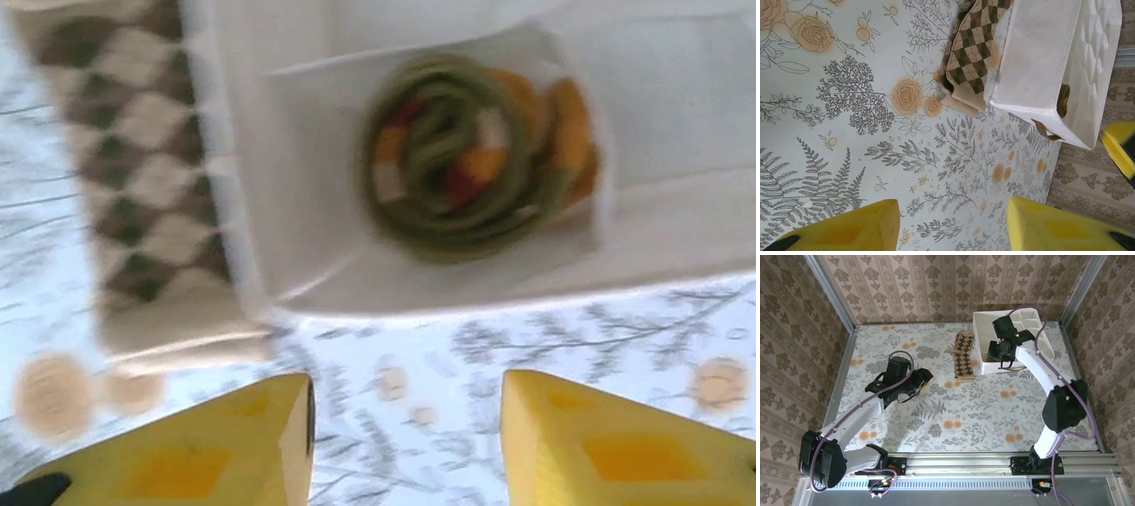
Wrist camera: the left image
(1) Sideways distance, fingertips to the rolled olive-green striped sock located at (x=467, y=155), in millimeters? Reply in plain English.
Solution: 16 millimeters to the right.
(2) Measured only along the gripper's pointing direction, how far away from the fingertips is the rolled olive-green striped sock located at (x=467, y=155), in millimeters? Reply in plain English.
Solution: 74 millimeters forward.
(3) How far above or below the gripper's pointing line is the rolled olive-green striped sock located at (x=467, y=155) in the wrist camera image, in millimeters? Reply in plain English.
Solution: 8 millimeters up relative to the gripper axis.
